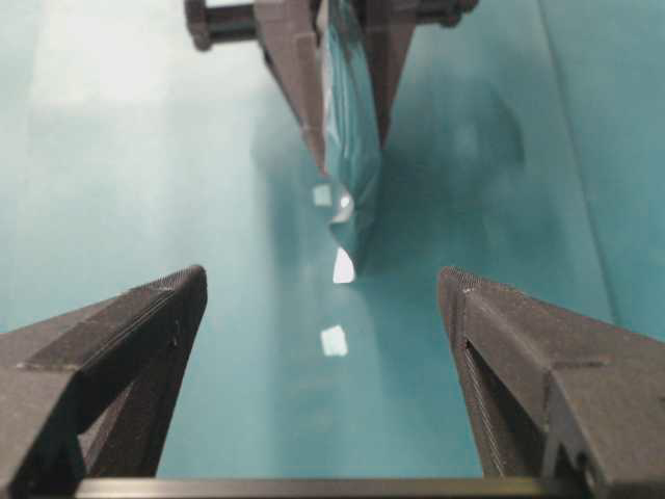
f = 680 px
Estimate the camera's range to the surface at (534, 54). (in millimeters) About 268 mm
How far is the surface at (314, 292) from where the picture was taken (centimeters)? About 23.5 cm
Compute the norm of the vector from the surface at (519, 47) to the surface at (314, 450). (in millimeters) About 175 mm
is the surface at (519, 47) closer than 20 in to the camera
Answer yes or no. Yes
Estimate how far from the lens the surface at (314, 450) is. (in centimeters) About 21.5 cm
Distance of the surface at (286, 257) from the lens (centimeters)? About 23.9 cm
